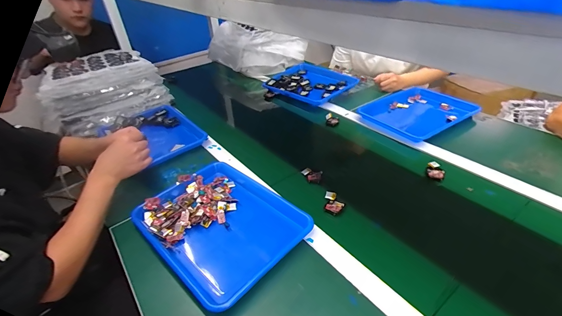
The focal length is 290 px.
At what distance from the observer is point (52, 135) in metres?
0.84

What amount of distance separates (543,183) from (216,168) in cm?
78.1

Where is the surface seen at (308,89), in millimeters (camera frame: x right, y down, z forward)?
(102, -256, 1091)

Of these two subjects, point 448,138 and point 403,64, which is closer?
point 448,138

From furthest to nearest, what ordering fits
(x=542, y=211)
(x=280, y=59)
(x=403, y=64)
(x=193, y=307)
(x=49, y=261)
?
(x=280, y=59) > (x=403, y=64) > (x=542, y=211) > (x=193, y=307) > (x=49, y=261)

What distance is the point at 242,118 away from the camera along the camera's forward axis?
1.66 m

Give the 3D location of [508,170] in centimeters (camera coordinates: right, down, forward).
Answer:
(54.1, 2.9, 69.2)

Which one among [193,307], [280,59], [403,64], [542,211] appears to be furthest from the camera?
[280,59]

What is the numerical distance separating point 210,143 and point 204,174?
0.16 meters

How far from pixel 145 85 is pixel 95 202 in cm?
55.4

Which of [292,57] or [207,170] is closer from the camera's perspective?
[207,170]

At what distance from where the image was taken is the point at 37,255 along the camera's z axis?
1.639 feet

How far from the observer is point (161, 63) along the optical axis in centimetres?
181.0

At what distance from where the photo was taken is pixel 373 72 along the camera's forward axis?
1.21 meters

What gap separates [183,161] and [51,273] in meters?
0.39

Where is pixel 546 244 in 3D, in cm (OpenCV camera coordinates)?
(84.9, 27.6, 92.7)

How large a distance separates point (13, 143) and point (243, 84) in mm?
826

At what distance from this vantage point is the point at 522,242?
0.96 meters

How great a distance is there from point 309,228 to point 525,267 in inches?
35.09

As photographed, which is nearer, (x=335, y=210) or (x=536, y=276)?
(x=335, y=210)

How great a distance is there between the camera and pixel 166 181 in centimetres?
75.1

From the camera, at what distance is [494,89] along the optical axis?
205.5 cm

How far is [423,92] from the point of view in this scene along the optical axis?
1009 millimetres
